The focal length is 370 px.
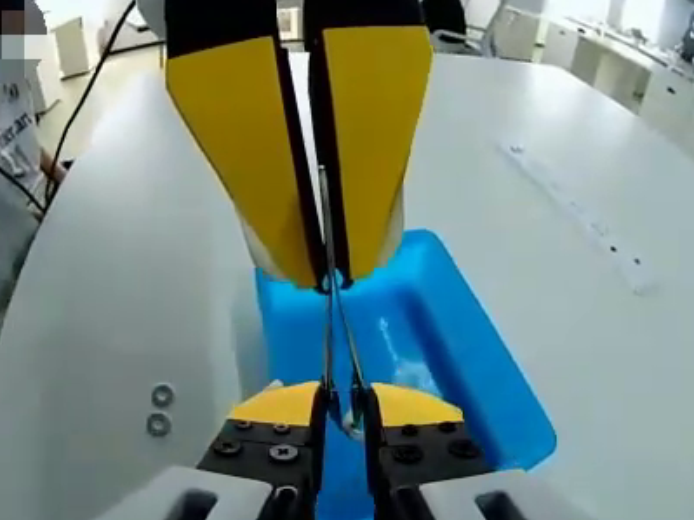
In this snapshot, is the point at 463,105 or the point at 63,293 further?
the point at 463,105

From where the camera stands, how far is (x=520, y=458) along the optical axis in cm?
15.7

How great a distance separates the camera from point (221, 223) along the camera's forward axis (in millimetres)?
318

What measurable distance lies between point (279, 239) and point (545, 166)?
473mm

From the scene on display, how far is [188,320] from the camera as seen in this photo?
24.5 centimetres

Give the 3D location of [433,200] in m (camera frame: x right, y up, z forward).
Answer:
(0.087, 0.058, 0.359)

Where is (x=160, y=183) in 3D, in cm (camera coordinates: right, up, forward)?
(-20.2, 7.9, 35.6)

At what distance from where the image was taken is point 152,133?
43.9cm

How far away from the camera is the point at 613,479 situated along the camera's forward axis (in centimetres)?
16.4

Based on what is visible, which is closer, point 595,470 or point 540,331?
point 595,470

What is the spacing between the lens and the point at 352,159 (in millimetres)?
61

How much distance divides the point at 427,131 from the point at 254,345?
1.207 ft

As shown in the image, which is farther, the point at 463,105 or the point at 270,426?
the point at 463,105

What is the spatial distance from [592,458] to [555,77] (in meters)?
0.97

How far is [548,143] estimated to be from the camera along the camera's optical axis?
47.9 centimetres

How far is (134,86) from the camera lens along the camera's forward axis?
23.06 inches

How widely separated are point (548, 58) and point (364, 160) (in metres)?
3.50

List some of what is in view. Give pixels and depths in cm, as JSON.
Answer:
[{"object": "container", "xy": [486, 352], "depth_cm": 19.6}]
